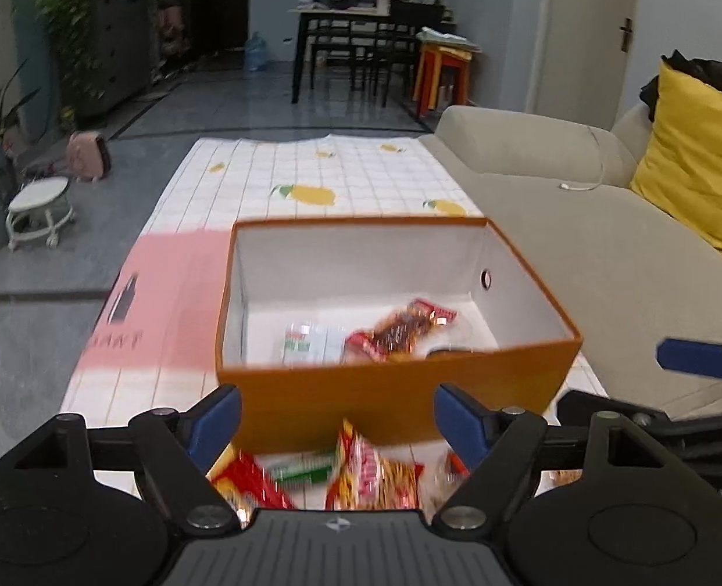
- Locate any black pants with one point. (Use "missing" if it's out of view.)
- missing
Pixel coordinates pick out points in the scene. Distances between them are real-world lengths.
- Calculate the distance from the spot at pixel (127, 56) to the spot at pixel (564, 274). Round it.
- 3.58 metres
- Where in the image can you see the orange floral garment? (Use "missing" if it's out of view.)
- missing
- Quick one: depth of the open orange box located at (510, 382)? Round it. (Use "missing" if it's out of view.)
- 0.34 metres
